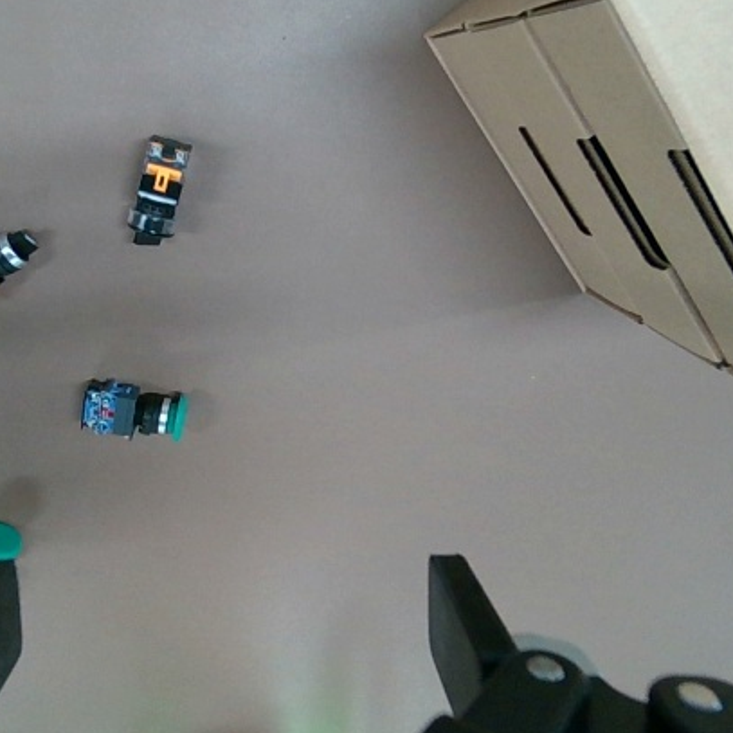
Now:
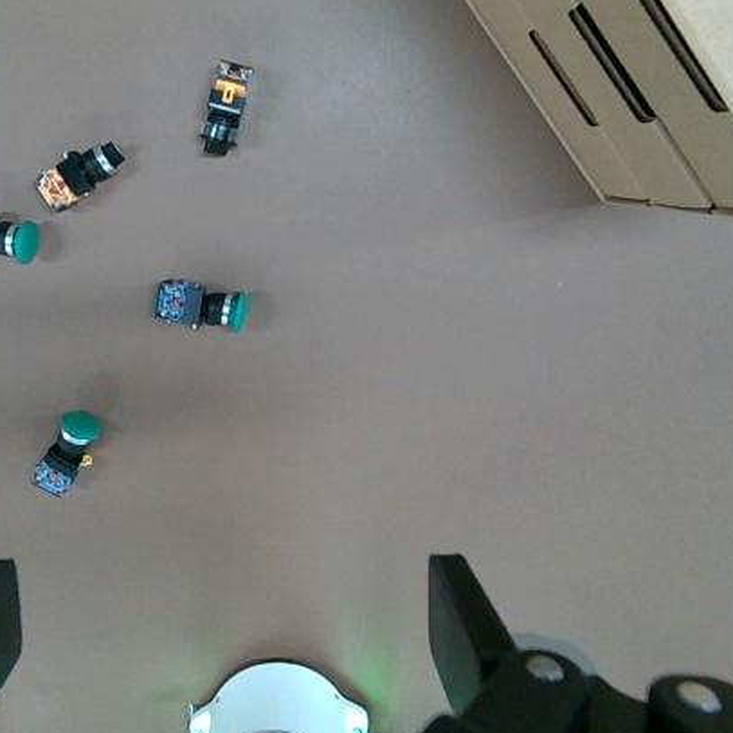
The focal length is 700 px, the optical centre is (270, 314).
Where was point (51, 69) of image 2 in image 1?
out of view
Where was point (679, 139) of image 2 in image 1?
[697, 298]
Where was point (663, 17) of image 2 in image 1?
[708, 201]
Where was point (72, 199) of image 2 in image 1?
out of view
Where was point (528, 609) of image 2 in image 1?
hidden
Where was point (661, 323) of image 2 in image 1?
[636, 415]
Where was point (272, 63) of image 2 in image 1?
[214, 136]
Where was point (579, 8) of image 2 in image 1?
[591, 139]
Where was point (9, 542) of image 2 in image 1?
out of view
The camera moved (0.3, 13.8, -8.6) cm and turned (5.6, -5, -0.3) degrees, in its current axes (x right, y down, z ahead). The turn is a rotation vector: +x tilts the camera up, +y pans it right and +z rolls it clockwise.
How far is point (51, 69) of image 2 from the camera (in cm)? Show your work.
In image 1: out of view, so can't triangulate
Depth ≈ 60.7 cm
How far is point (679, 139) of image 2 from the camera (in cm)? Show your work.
In image 1: (697, 298)
Lens distortion: small
Without the rotation = (697, 298) rotated by (-5.6, 5, 0.3) degrees = (787, 370)
Parallax in y = 370 - 139 = 231 px
Pixels from centre = 370 - 314 = 56 px
Depth = (focal length · move down - pixels from centre · move ahead) / parallax = (700 · 13.8 - 56 · (-8.6)) / 231 = (9660 - (-481.6)) / 231 = 10141.6 / 231 = 43.9 cm
